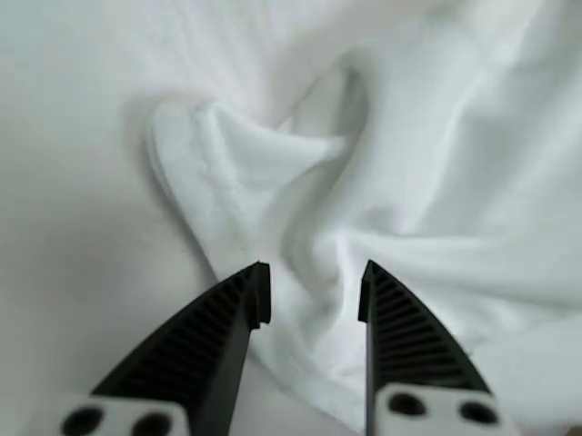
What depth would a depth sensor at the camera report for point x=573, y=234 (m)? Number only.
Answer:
0.169
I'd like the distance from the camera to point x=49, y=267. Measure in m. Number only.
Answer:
0.139
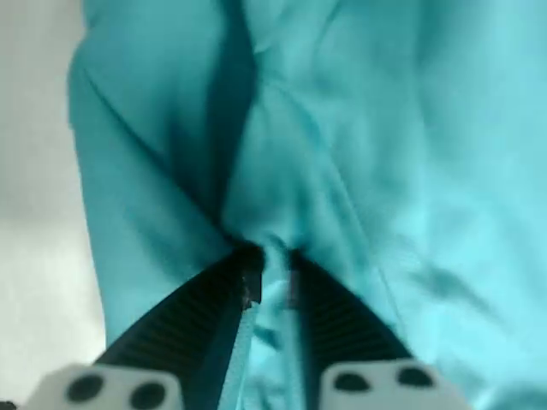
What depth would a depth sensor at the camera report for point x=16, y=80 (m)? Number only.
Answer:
0.099
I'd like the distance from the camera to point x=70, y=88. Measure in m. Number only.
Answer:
0.101
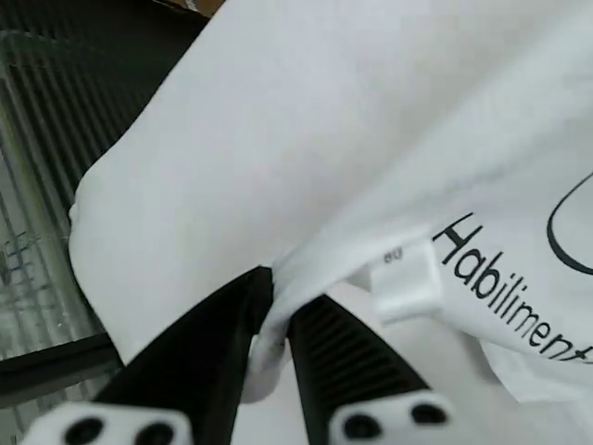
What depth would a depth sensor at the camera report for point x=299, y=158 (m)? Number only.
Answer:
0.325
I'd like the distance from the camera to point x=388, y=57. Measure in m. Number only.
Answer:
0.290
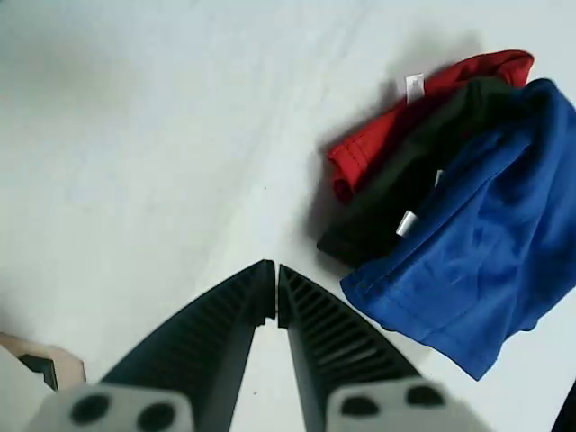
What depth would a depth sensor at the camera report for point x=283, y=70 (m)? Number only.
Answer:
0.231
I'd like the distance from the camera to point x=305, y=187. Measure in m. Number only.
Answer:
0.248
